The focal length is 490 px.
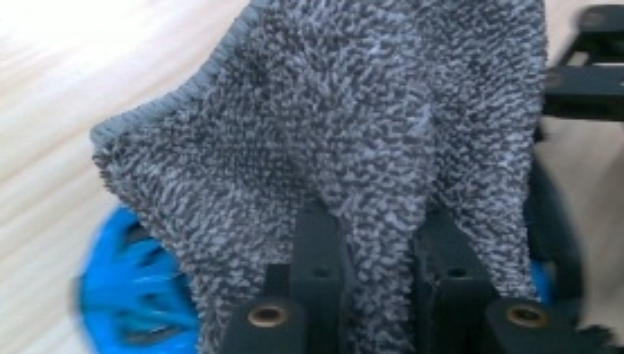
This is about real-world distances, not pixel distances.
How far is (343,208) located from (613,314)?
14.1cm

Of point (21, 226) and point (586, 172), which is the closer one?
point (21, 226)

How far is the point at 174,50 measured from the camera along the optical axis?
0.674 feet

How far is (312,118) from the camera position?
92 mm

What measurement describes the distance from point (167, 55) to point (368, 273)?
15.3 centimetres

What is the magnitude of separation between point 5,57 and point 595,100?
21.4 centimetres

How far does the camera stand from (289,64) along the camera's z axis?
0.092 metres

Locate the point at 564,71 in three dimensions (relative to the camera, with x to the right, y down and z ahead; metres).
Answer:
(0.081, -0.034, 0.156)

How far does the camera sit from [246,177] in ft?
0.345

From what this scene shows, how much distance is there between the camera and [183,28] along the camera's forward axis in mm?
211

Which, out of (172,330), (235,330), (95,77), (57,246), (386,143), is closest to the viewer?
(235,330)

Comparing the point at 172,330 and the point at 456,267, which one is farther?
the point at 172,330

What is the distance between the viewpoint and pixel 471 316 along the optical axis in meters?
0.072

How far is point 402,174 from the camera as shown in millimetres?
87

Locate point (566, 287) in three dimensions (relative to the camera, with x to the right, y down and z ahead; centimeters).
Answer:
(7.6, 3.3, 14.3)

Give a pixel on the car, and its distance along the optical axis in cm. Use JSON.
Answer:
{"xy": [136, 298], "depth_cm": 13.9}

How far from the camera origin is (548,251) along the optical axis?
5.81 inches
